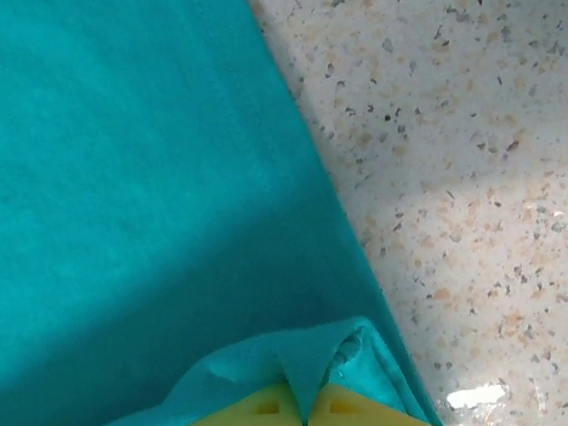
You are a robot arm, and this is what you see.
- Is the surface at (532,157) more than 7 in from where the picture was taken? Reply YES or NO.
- NO
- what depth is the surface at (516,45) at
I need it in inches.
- 4.7 in
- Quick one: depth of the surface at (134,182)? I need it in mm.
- 139 mm
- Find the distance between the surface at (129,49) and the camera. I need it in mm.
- 133 mm
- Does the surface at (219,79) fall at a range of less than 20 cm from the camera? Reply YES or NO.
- YES
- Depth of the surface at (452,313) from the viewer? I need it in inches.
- 5.3 in
